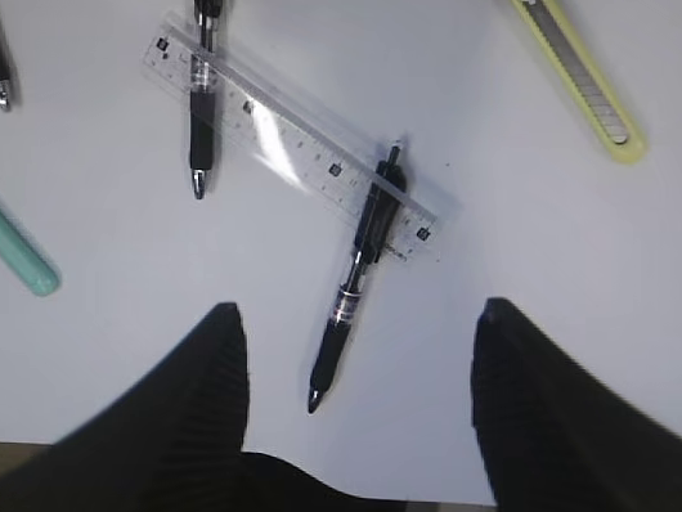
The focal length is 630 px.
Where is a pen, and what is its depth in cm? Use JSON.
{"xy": [380, 205], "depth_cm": 28.9}
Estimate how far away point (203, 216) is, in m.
0.32
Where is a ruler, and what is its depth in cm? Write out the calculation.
Position in the image: (263, 121)
Opposite edges: (273, 171), (312, 116)
Apparent span = sqrt((312 - 273)**2 + (171 - 116)**2) = 67 px
Physical span ~ 3.2 cm
Depth = focal length * physical span / apparent span = 630 * 3.2 / 67 = 30.1 cm
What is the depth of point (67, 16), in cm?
31.7
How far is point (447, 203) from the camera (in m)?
0.29
